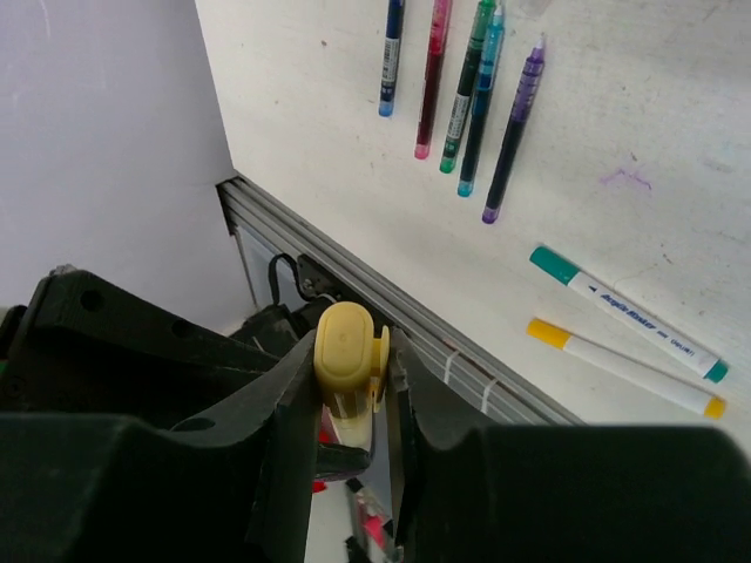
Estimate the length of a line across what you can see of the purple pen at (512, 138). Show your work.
Actual size ≈ 11.8 cm
Opposite edges: (487, 223), (543, 35)
Apparent size = √((543 − 487)² + (223 − 35)²) = 196 px
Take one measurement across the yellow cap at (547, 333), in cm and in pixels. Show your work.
Actual size ≈ 2.9 cm
Opposite edges: (528, 325), (567, 341)
Apparent size = √((567 − 528)² + (341 − 325)²) = 42 px
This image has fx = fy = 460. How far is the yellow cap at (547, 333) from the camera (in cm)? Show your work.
Distance from the camera = focal length × actual size ÷ apparent size = 460 × 2.9 ÷ 42 = 31.8 cm
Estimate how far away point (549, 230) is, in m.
0.292
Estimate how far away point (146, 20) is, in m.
0.553
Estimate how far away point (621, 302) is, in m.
0.269
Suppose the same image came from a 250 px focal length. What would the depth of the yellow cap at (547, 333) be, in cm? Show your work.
Distance from the camera = focal length × actual size ÷ apparent size = 250 × 2.9 ÷ 42 = 17.3 cm
